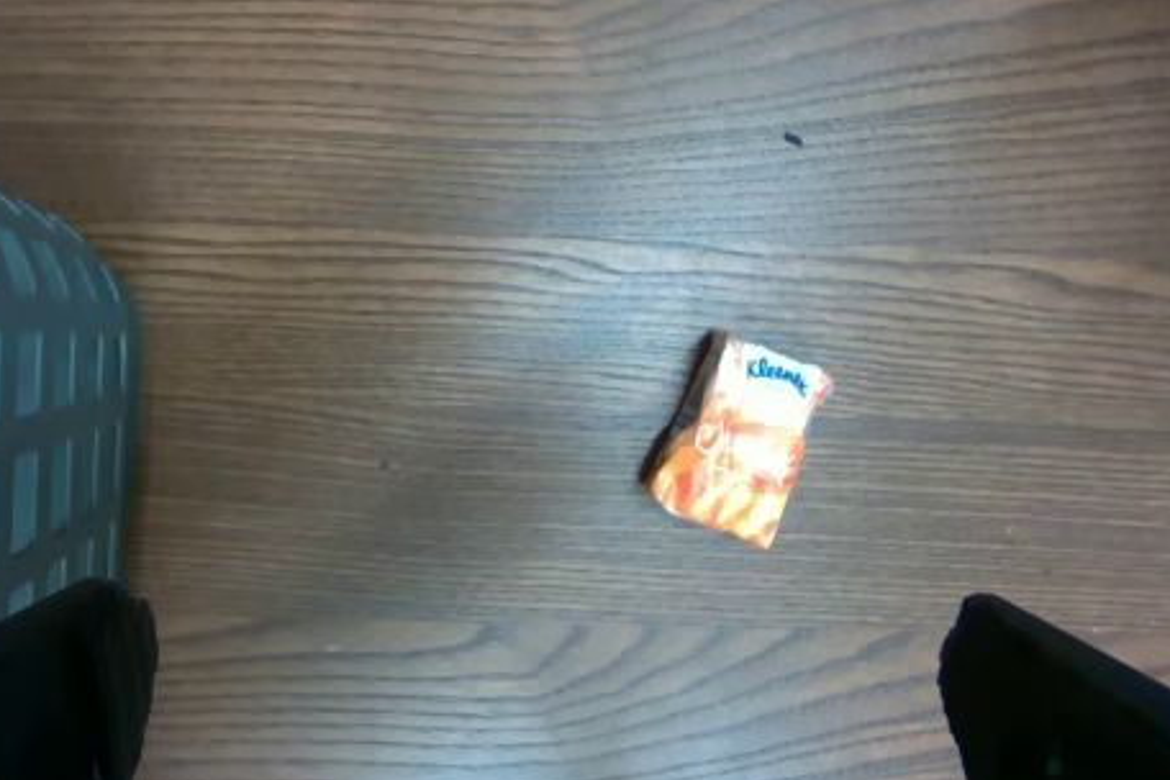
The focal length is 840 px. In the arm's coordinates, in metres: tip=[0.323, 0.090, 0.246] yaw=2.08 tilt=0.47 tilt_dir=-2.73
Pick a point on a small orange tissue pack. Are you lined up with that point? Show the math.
Small orange tissue pack: at (729, 457)
Spot straight below the gripper: (509, 422)
Offset right in the image ≈ 0.086 m
Offset up in the image ≈ -0.010 m
Image right, in the arm's axes = (cos(yaw), sin(yaw)) = (cos(2.08), sin(2.08)) = (-0.487, 0.873)
Image up, in the arm's axes = (-sin(yaw), cos(yaw)) = (-0.873, -0.487)
Move = offset right × image right + offset up × image up = 0.086 × (-0.487, 0.873) + (-0.010) × (-0.873, -0.487) = (-0.033, 0.080) m
Target = tip + move = (0.323, 0.090) + (-0.033, 0.080) = (0.290, 0.170) m
Distance to move = √((-0.033)² + 0.080²) = 0.087 m
Lined up (within 0.02 m)? 0.087 ≥ 0.02, so no
